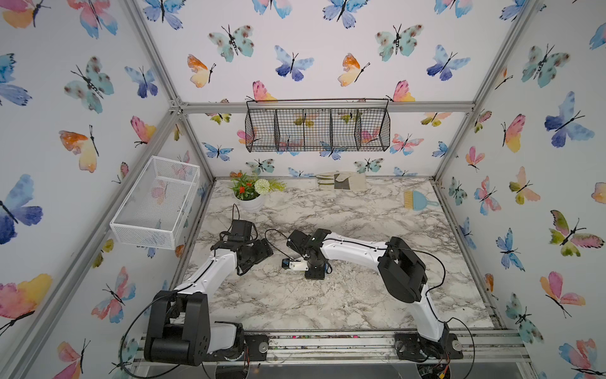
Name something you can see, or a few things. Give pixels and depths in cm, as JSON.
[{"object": "aluminium rail front", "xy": [380, 345], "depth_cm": 76.6}, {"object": "work glove beige grey", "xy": [352, 180], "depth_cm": 122.5}, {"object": "potted plant white pot", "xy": [256, 204], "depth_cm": 104.7}]
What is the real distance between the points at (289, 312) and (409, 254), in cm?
49.0
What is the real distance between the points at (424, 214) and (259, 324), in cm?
82.8
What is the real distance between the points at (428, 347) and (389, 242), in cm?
34.7
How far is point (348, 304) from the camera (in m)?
0.842
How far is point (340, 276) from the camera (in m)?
0.908
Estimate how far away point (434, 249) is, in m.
0.980
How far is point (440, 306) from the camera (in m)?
0.839
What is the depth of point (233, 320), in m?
0.815
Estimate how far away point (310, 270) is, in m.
0.806
